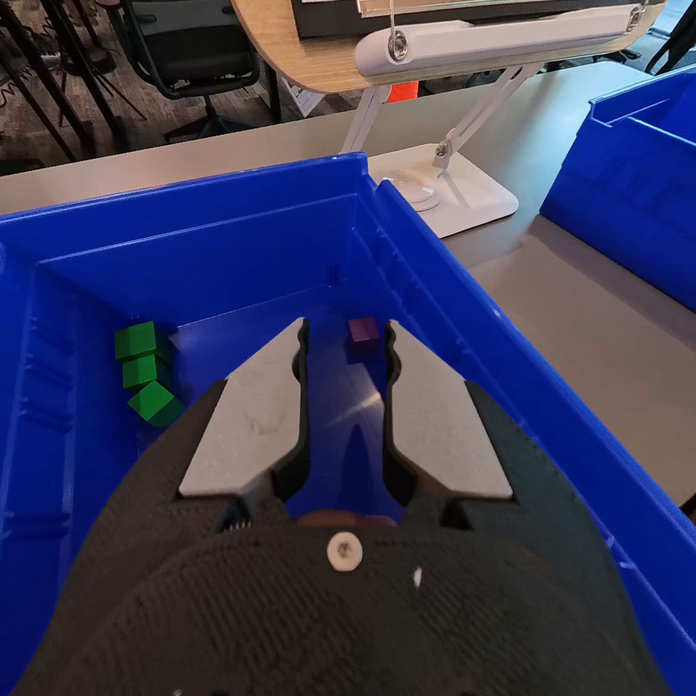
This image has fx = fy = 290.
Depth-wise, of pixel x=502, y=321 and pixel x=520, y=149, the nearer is pixel x=502, y=321.
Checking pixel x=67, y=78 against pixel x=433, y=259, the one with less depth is pixel x=433, y=259.
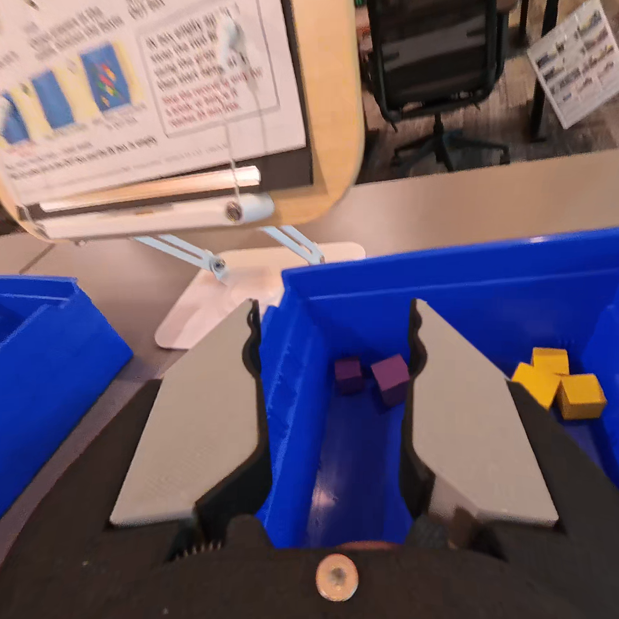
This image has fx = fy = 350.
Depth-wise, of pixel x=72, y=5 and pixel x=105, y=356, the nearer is pixel x=72, y=5.
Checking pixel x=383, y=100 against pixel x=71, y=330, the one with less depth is pixel x=71, y=330.
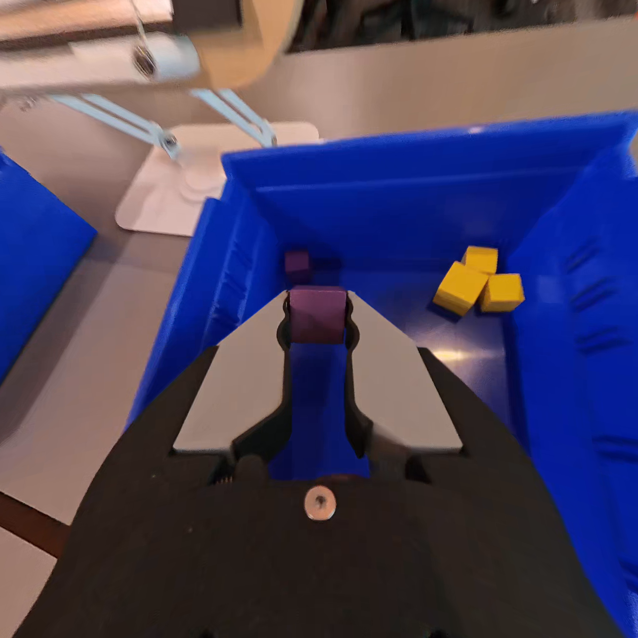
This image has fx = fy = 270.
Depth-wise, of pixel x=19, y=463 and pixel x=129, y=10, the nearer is pixel x=129, y=10.
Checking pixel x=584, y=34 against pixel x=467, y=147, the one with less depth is pixel x=467, y=147.
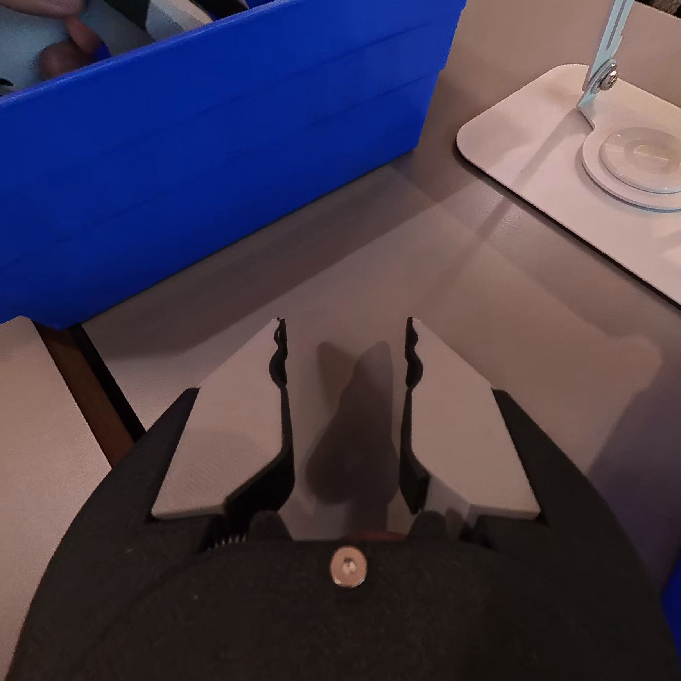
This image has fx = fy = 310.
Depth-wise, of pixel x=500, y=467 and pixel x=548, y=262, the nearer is pixel x=500, y=467.
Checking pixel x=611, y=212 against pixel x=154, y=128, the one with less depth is pixel x=154, y=128.
